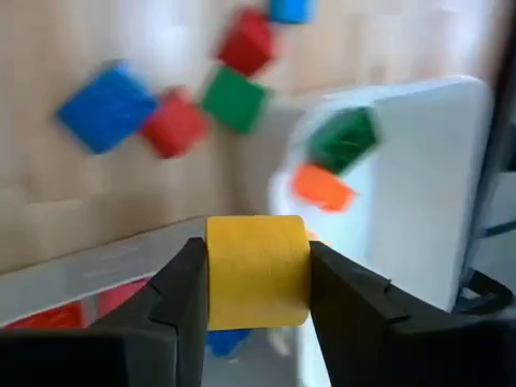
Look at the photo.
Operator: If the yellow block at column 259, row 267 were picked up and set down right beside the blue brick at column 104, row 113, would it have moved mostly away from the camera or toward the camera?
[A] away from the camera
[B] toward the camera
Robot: [A]
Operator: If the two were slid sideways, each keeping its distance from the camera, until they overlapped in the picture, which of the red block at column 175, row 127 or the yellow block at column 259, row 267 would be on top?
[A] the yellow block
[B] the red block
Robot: [A]
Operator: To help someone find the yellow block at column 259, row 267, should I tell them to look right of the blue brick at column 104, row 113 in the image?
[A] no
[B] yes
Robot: [B]
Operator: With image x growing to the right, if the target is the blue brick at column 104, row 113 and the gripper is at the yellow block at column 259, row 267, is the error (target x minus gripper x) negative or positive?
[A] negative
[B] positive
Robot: [A]
